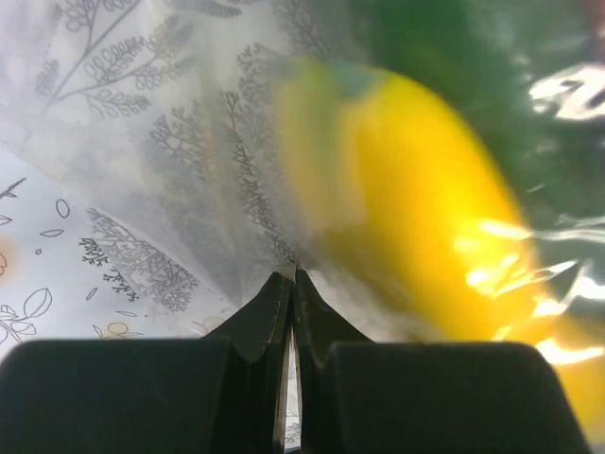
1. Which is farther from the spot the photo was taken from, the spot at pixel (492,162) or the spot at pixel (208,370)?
the spot at pixel (492,162)
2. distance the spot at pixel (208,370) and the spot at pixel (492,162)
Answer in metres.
0.115 m
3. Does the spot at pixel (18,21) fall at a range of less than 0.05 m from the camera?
no
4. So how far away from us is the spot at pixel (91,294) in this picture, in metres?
0.147 m
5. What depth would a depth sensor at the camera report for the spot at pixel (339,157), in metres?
0.116 m
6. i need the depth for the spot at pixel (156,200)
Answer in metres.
0.123 m
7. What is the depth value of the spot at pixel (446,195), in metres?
0.116 m
